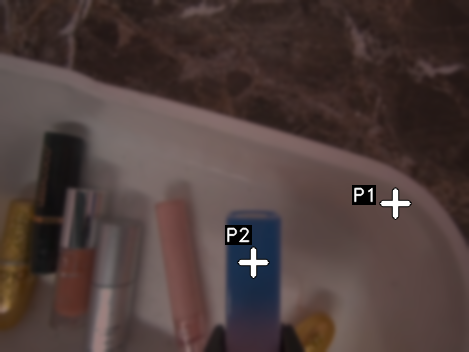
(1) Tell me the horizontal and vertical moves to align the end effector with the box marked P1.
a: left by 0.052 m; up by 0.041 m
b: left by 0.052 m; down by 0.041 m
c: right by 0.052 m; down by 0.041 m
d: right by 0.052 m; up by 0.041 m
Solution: d
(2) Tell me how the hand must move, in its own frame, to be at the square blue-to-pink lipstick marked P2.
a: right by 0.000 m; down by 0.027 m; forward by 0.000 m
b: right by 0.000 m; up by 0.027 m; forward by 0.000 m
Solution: b
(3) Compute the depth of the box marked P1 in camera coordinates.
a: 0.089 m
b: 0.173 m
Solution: a
